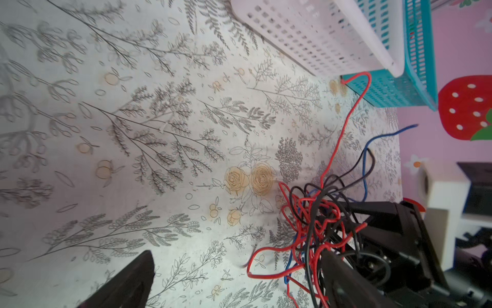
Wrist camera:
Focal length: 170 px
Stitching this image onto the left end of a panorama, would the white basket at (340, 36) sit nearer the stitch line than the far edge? Yes.
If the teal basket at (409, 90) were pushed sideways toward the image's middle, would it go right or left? Left.
